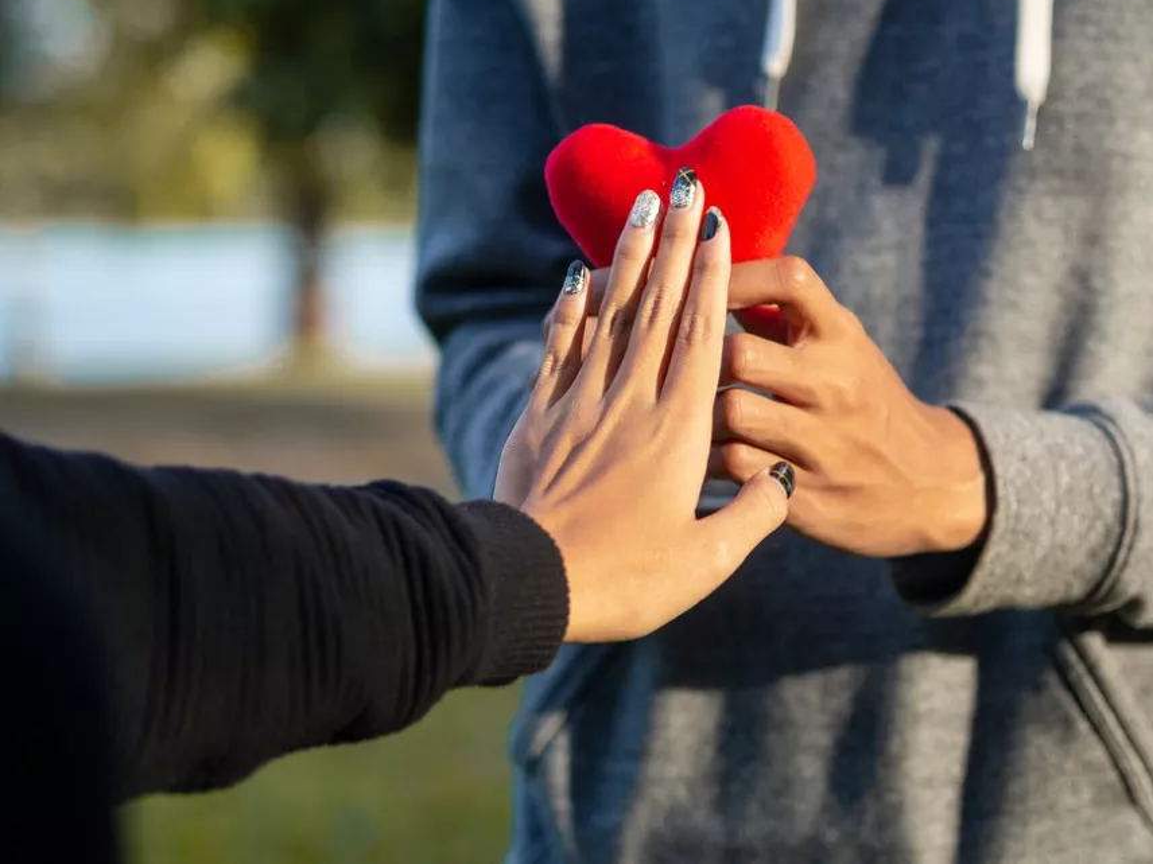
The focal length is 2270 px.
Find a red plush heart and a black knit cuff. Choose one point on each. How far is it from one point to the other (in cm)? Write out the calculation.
Red plush heart: at (719, 159), depth ≈ 94.0 cm
Black knit cuff: at (519, 592), depth ≈ 81.3 cm
Offset across the image ≈ 18.3 cm
Depth offset = 94.0 - 81.3 = 12.7 cm
Straight-line distance = √(offset across the image² + depth offset²) = √(18.3² + 12.7²) = 22.3 cm
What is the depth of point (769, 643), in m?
1.078
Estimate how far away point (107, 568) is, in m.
0.725
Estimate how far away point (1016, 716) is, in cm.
105.2
